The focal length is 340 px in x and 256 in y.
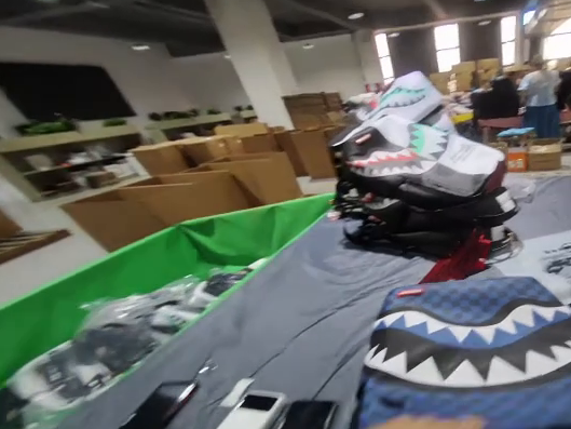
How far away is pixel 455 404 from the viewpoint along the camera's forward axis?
0.289 meters

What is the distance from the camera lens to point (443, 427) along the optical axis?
0.190m

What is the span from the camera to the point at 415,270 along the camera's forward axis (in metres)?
0.864

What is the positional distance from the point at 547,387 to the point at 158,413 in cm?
66.2

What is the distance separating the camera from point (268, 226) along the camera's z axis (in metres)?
2.553

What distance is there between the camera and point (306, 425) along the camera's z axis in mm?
496

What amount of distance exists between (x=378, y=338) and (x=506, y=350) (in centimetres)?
19.2

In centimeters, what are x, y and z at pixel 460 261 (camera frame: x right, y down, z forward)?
(43.1, 15.1, 78.8)

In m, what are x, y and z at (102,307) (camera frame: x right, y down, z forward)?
(-0.782, 0.591, 1.947)

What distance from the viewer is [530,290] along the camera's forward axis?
1.437 ft

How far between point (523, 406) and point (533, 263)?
2.041 ft

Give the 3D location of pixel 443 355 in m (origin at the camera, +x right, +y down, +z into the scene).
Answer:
(0.190, 0.242, 0.379)

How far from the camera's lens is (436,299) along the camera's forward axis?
0.496 meters

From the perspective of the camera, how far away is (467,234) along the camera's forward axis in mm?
794

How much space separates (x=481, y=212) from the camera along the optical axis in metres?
0.785
